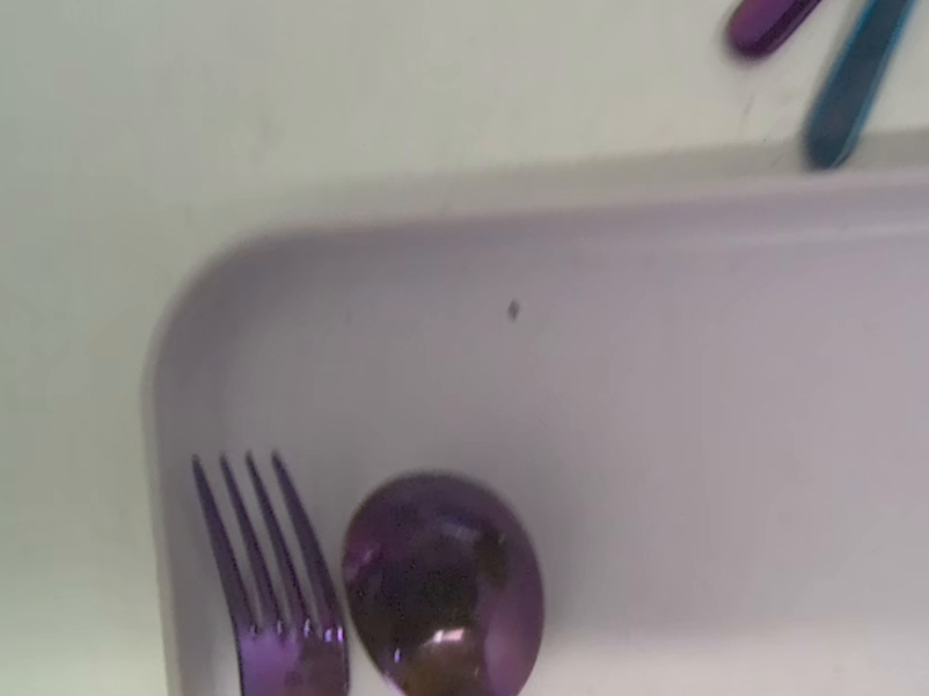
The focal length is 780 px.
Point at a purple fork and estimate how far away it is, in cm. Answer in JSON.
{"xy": [292, 649], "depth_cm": 15.5}
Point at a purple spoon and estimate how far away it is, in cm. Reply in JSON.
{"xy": [770, 12], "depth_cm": 15.3}
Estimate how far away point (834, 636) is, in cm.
16.0
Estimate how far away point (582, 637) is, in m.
0.16
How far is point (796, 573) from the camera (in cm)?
15.9
